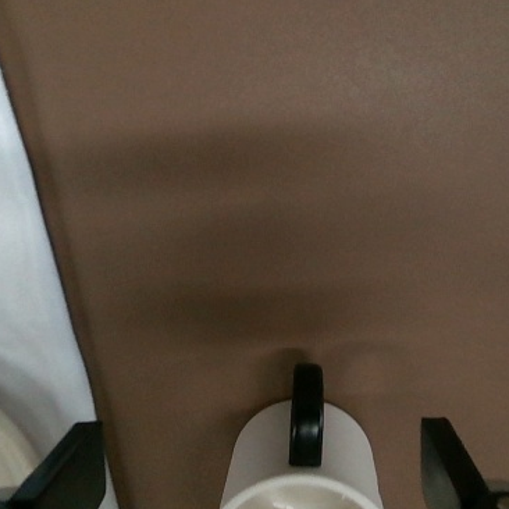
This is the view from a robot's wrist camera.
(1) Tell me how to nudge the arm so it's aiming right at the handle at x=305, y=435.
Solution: Right: 1 inch; down: 2 inches.
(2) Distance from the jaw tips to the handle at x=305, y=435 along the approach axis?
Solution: About 4 inches.
